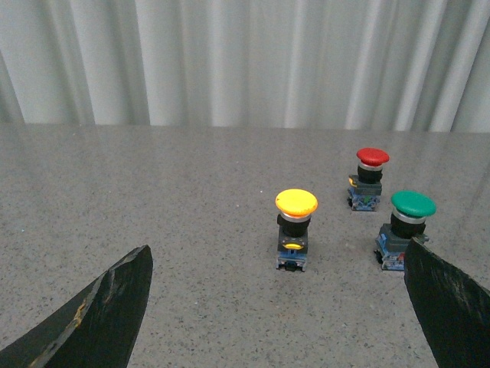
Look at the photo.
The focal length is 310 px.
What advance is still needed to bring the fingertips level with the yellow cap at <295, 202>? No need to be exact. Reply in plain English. About 158mm.
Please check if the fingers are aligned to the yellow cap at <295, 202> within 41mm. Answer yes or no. No
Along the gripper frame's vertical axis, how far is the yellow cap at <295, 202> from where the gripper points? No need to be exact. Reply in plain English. It's 85mm down in the gripper's frame.
